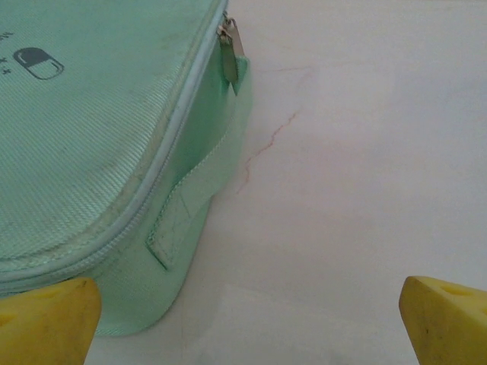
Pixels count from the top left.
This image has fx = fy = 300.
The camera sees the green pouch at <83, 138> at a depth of 13.4 centimetres.
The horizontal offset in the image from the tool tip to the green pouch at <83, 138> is 7.4 centimetres to the left.
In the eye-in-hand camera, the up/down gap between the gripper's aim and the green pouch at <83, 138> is 3.2 centimetres up.
